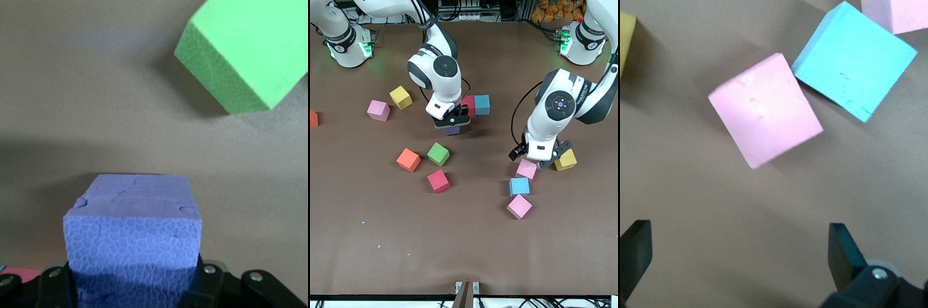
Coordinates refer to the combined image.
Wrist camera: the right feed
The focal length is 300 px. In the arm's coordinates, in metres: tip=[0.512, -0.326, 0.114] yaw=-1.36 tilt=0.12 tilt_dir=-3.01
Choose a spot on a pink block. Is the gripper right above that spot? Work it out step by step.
Pink block: at (765, 110)
Going straight down, the gripper lands at: (749, 163)
Error right in the image ≈ 0.015 m
Error up in the image ≈ 0.061 m
Image right, in the arm's axes = (cos(yaw), sin(yaw)) = (cos(-1.36), sin(-1.36)) = (0.209, -0.978)
Image up, in the arm's axes = (-sin(yaw), cos(yaw)) = (0.978, 0.209)
Move = error right × image right + error up × image up = 0.015 × (0.209, -0.978) + 0.061 × (0.978, 0.209) = (0.063, -0.002) m
Goal = tip + move = (0.512, -0.326) + (0.063, -0.002) = (0.575, -0.328) m
Distance to move = √(0.063² + (-0.002)²) = 0.063 m
Lined up (within 0.02 m)? 0.063 ≥ 0.02, so no
